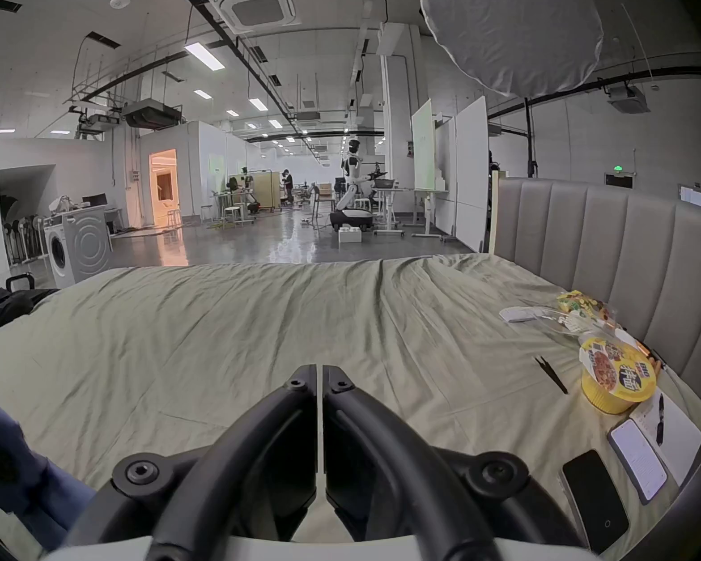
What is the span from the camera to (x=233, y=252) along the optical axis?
3385 mm

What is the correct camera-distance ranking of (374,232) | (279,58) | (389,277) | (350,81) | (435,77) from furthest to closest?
(350,81)
(435,77)
(279,58)
(374,232)
(389,277)

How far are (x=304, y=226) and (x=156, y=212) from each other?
4.917 m

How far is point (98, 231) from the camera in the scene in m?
1.654

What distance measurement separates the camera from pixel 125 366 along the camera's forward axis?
1.137 ft

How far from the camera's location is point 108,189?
469.9 centimetres

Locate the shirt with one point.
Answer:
(31, 469)

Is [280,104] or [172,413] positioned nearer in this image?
[172,413]

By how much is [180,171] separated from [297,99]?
4308 mm

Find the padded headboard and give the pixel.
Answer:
[635,251]

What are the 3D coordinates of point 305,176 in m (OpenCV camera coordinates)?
(-1.285, -3.068, 6.986)

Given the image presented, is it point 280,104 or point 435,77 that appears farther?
point 280,104

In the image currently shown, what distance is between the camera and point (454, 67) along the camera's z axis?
542.0 cm

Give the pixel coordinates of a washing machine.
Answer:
[78,246]

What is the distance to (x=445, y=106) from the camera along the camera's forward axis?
6.131 m

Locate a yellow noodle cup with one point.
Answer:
(617, 376)

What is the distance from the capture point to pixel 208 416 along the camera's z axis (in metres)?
0.297

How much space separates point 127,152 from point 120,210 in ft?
5.772

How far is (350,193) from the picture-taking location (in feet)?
13.109

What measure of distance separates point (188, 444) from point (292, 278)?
0.633 metres

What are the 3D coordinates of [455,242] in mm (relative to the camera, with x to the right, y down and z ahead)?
(1527, -526, 3463)
